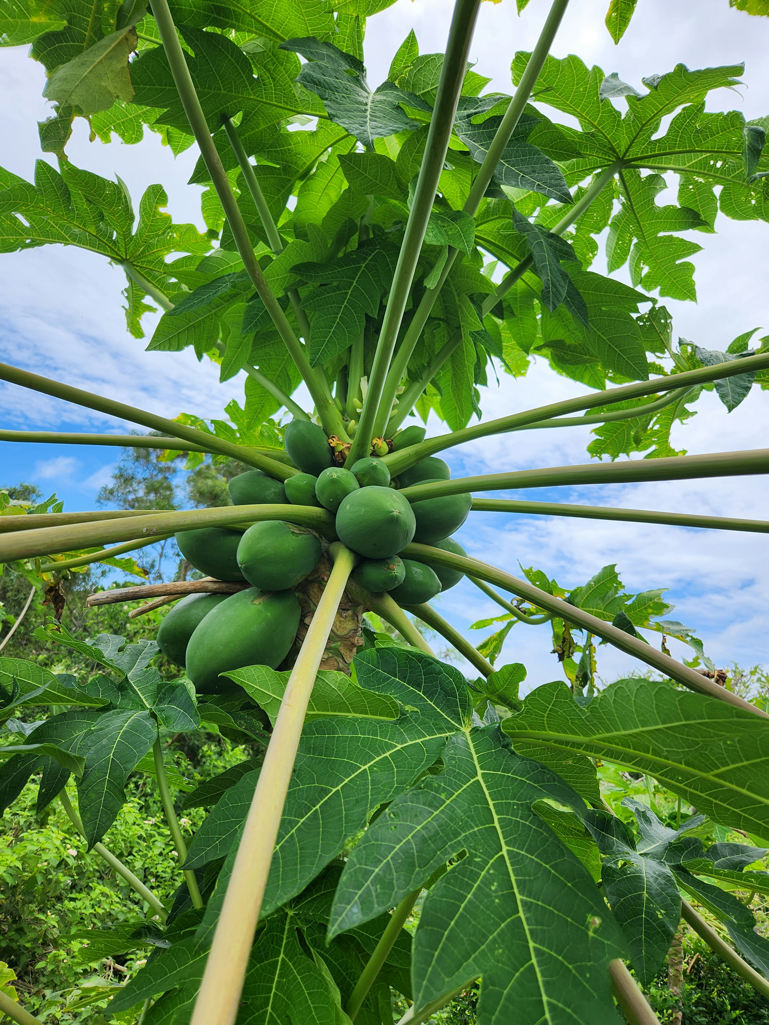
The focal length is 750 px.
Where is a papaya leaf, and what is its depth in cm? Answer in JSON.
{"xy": [348, 770], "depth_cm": 75.6}
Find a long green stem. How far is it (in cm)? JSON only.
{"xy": [494, 299], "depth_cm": 131.6}
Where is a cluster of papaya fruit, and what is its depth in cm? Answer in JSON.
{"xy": [301, 549], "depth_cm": 108.8}
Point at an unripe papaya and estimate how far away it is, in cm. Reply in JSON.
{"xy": [242, 637], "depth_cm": 104.1}
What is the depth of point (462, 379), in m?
1.401
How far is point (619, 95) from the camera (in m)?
1.312
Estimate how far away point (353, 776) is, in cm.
75.0
